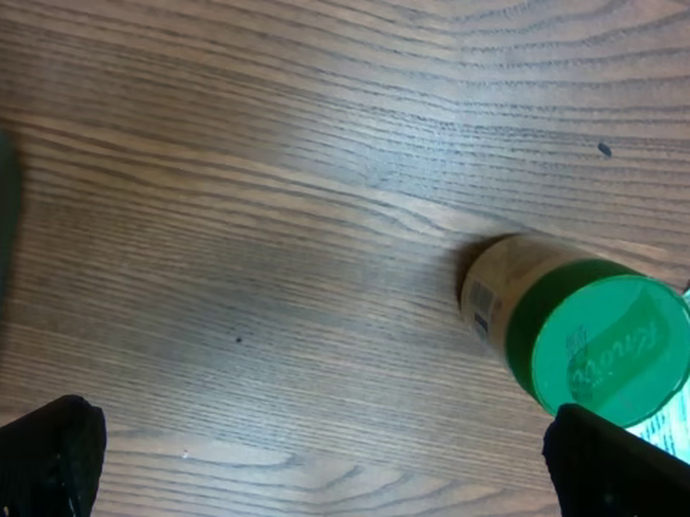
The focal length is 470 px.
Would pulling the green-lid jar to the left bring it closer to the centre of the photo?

Yes.

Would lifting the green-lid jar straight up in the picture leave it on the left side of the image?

No.

